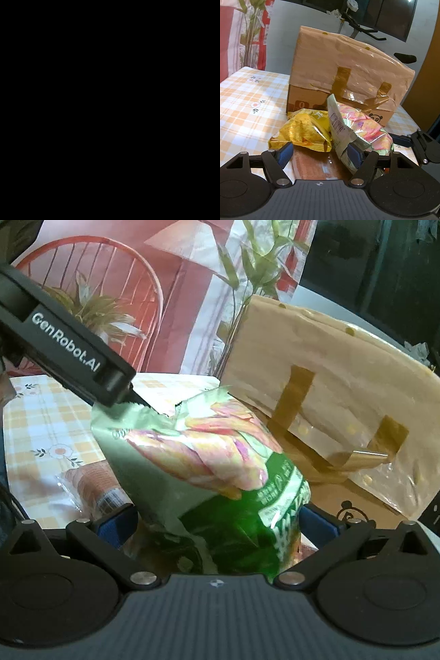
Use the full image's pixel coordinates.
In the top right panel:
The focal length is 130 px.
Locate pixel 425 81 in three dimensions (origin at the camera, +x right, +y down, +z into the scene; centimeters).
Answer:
(67.0, -20.0, 67.6)

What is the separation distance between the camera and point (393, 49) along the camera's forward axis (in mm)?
1225

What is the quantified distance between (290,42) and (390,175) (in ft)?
4.489

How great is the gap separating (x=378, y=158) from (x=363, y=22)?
192.7cm

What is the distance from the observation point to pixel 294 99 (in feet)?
0.980

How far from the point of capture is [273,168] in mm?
68

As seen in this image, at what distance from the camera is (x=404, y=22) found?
1.054m

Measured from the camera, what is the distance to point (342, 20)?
1.443 metres

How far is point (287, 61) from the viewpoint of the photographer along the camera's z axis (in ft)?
4.044

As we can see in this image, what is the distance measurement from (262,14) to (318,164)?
0.804 meters

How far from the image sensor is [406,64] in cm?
107.6

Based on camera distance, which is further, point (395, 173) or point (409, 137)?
point (409, 137)

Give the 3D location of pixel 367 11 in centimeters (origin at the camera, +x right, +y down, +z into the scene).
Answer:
(58.2, -141.7, 136.1)

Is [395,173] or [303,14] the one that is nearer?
[395,173]

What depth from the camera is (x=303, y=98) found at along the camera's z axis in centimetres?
29.8

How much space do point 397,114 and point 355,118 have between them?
475 millimetres

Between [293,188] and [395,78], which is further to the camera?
[395,78]
